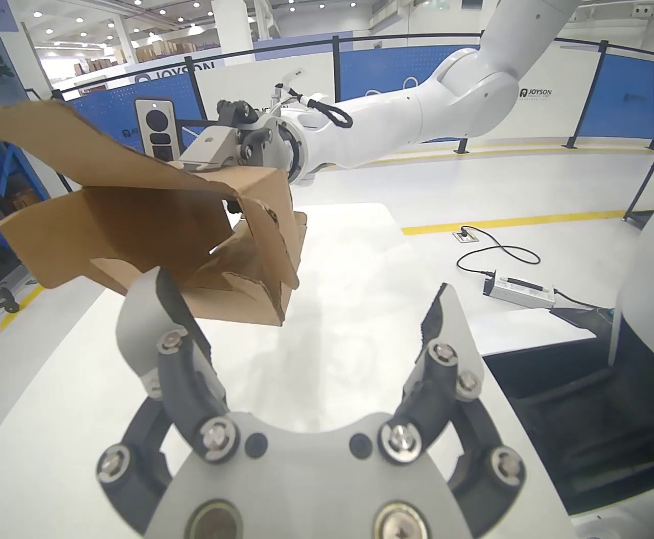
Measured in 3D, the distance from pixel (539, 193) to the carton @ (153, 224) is 9 feet.
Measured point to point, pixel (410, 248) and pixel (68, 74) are 17 feet apart.
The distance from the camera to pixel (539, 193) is 6 feet.
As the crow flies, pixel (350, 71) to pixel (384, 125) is 9 feet.
